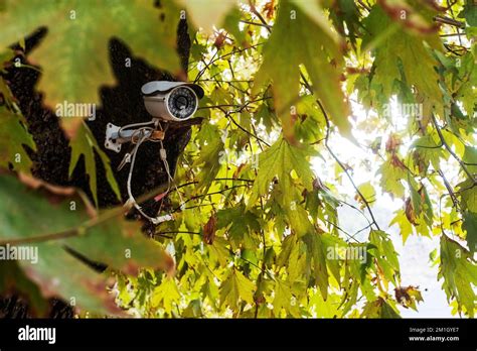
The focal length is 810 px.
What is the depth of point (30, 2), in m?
0.856
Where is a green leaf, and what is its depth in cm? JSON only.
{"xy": [402, 59], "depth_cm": 117.9}
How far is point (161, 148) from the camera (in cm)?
158.7
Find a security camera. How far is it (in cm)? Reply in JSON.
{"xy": [160, 109], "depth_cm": 155.3}
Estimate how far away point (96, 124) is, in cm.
154.3
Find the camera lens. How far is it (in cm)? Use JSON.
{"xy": [182, 102], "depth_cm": 159.7}
